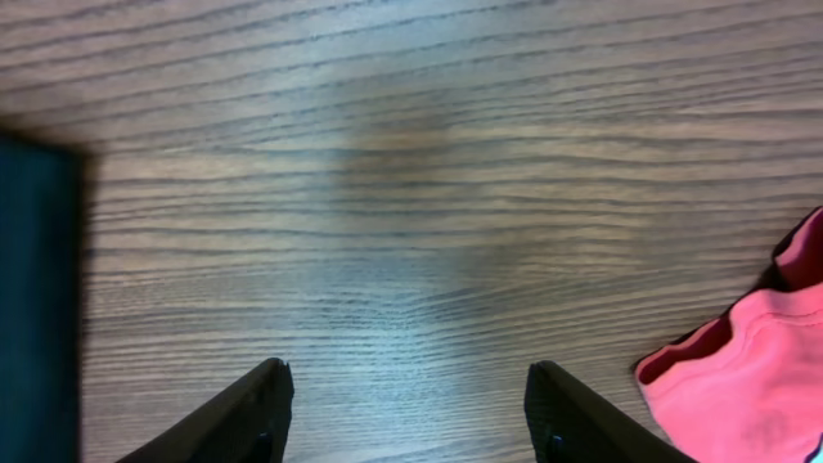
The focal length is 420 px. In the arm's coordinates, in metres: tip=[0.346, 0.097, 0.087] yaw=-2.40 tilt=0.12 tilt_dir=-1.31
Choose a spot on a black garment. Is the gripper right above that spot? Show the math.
Black garment: pixel (41, 172)
Where the gripper would land: (396, 240)
Gap right in the picture ≈ -0.146 m
Gap up in the picture ≈ 0.032 m
Picture right, in the arm's axes = (cos(yaw), sin(yaw)) = (cos(-2.40), sin(-2.40)) = (-0.737, -0.675)
Picture up, in the arm's axes = (-sin(yaw), cos(yaw)) = (0.675, -0.737)
Move = gap right × picture right + gap up × picture up = -0.146 × (-0.737, -0.675) + 0.032 × (0.675, -0.737) = (0.129, 0.075) m
Target = tip + move = (0.346, 0.097) + (0.129, 0.075) = (0.475, 0.172) m
Distance to move = √(0.129² + 0.075²) = 0.149 m
Lined up (within 0.02 m)? 0.149 ≥ 0.02, so no
